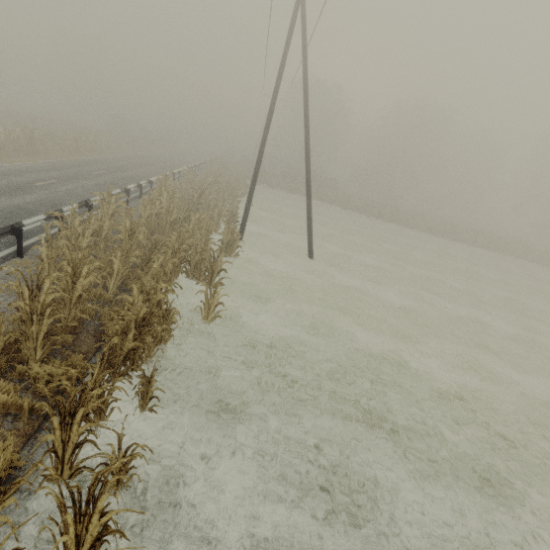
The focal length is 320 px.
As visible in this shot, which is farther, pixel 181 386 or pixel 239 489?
pixel 181 386

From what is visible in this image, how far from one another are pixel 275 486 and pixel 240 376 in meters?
2.56

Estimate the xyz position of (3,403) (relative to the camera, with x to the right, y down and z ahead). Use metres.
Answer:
(-4.01, 1.89, 4.64)

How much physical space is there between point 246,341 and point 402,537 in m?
5.14

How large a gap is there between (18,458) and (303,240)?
18.9m

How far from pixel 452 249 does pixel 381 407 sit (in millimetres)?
28841

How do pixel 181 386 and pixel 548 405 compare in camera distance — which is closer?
pixel 181 386

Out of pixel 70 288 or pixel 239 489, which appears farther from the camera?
pixel 70 288

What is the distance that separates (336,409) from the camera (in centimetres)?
747

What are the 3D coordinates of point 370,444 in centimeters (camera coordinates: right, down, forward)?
(198, 351, 679)

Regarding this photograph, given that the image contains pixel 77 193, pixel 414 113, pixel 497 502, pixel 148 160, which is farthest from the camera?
pixel 414 113

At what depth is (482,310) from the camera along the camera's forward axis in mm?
16873

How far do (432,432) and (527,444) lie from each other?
266 centimetres

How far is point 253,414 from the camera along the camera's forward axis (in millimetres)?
6620

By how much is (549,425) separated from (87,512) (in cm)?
1129

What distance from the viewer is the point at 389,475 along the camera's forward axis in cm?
624

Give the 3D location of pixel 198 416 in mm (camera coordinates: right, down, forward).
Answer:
(-1482, 2730, 6191)

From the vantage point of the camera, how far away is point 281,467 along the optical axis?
5736mm

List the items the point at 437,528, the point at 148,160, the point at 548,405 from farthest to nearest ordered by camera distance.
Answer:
the point at 148,160 → the point at 548,405 → the point at 437,528
